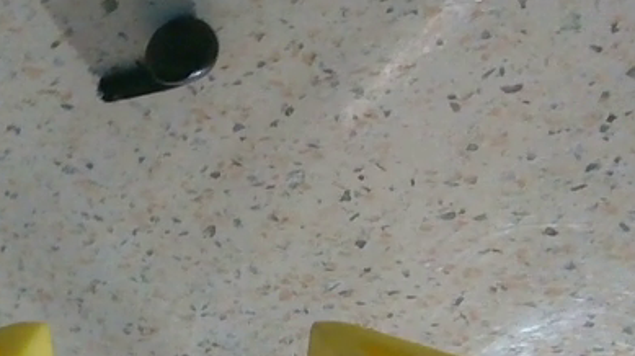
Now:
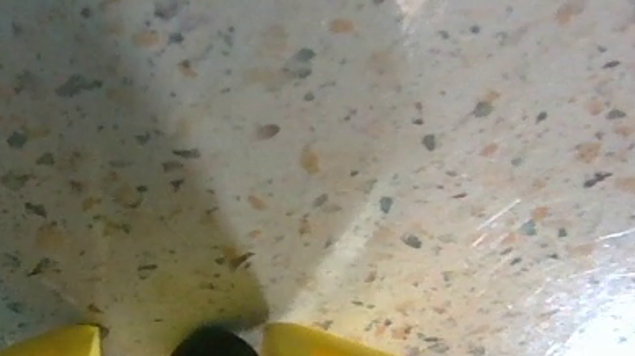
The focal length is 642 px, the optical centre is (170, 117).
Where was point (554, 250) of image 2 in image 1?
[415, 5]
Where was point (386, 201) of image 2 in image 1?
out of view
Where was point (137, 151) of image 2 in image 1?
out of view
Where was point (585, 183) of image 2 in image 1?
out of view
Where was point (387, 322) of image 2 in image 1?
[300, 44]
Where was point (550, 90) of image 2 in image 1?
out of view
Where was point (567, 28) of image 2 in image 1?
out of view
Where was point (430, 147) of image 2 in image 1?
out of view
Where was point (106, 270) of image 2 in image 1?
out of view
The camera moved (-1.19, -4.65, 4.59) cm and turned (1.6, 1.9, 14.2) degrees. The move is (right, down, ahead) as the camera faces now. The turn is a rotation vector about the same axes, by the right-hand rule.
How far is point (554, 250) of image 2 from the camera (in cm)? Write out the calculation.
In image 1: (415, 5)
Lens distortion: small
Corrected for the turn = (415, 5) rotated by (-1.6, -1.9, -14.2) degrees = (358, -29)
Disparity in y = -29 - 250 = -279 px
Pixels from centre = -29 - 117 = -146 px
Depth = (focal length * move down - pixels from centre * move ahead) / disparity = (642 * (-4.65) - (-146) * 4.59) / (-279) = (-2985.3 - (-670.14)) / (-279) = -2315.16 / (-279) = 8.3 cm
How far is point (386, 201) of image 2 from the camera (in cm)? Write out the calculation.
In image 1: out of view, so can't triangulate
Estimated depth: about 7.6 cm
